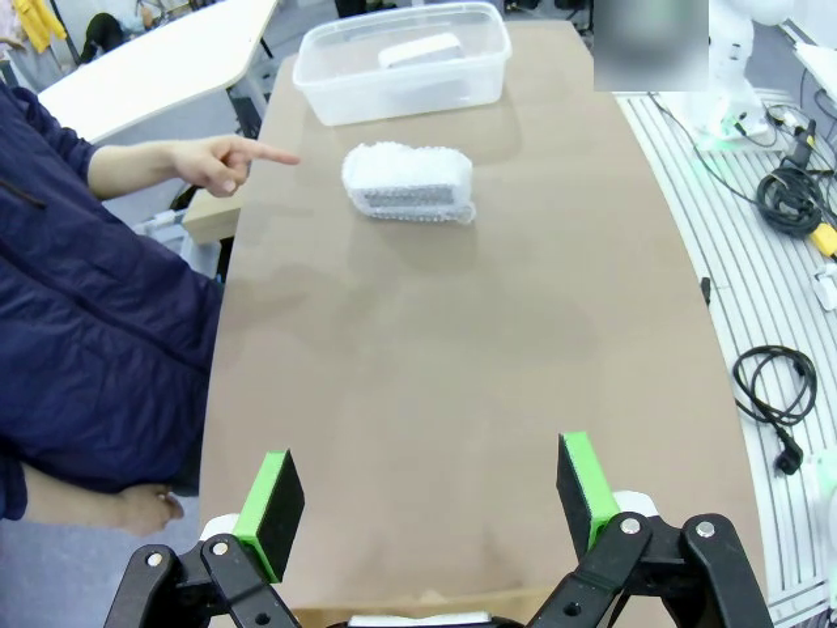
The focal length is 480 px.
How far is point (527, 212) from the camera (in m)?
0.583
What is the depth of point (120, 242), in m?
0.537
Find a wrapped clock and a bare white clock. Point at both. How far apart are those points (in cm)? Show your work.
Wrapped clock: at (406, 182), depth ≈ 53.6 cm
Bare white clock: at (419, 51), depth ≈ 66.6 cm
Offset across the image ≈ 26.4 cm
Depth offset = 66.6 - 53.6 = 13.0 cm
Distance = sqrt(offset across the image^2 + depth offset^2) = sqrt(26.4^2 + 13.0^2) = 29.4 cm
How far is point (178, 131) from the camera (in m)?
2.333
